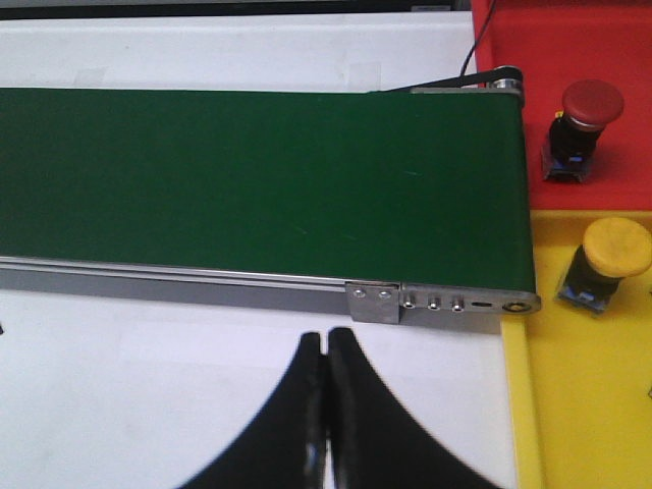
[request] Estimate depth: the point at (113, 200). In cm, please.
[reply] Looks like 36 centimetres.
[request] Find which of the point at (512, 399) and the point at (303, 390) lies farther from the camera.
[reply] the point at (512, 399)
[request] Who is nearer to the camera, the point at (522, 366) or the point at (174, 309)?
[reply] the point at (522, 366)
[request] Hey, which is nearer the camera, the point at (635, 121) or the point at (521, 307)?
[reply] The point at (521, 307) is in front.
